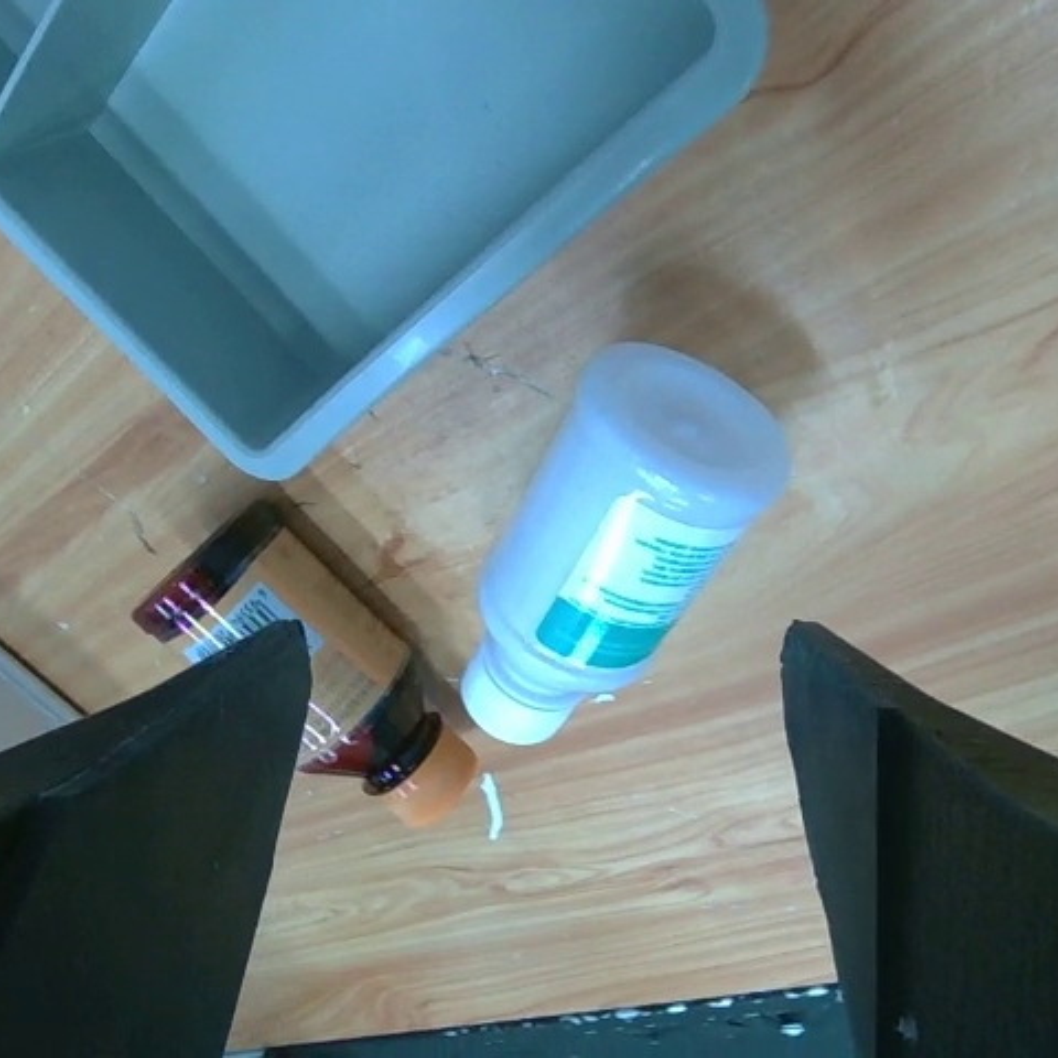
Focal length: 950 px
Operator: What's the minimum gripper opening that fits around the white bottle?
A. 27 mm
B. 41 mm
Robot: B.
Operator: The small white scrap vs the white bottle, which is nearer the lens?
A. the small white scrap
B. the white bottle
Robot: B.
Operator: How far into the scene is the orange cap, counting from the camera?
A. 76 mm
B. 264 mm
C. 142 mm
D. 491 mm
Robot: B.
